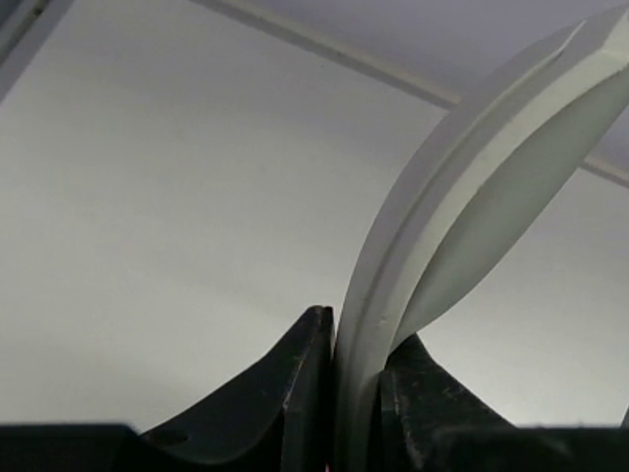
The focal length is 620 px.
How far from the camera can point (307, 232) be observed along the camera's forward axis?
0.51 metres

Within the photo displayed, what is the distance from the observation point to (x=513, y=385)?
1.589 feet

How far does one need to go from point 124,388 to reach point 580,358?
362mm

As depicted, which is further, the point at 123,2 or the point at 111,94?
the point at 123,2

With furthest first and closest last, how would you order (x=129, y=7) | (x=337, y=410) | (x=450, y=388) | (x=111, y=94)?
(x=129, y=7)
(x=111, y=94)
(x=337, y=410)
(x=450, y=388)

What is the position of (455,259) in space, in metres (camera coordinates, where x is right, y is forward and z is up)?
(0.027, 0.116, -0.005)

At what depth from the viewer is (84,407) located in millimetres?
425

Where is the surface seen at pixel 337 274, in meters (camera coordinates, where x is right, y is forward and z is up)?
(0.019, 0.497, -0.031)

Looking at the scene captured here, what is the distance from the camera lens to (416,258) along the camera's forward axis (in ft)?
0.35

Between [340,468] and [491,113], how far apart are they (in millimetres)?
69

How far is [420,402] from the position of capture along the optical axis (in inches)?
3.37

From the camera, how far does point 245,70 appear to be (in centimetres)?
56.0

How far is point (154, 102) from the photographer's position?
1.737 ft

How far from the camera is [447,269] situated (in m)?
0.12

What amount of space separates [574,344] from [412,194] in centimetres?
45.9

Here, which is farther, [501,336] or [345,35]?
[345,35]

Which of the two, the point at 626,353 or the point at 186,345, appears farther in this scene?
the point at 626,353

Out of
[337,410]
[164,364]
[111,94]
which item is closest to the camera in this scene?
[337,410]

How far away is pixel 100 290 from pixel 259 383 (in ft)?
1.28

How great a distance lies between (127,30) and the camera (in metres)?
0.55

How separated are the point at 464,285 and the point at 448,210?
21mm

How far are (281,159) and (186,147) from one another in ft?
0.25

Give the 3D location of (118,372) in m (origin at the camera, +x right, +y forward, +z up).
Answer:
(-0.133, 0.437, -0.094)
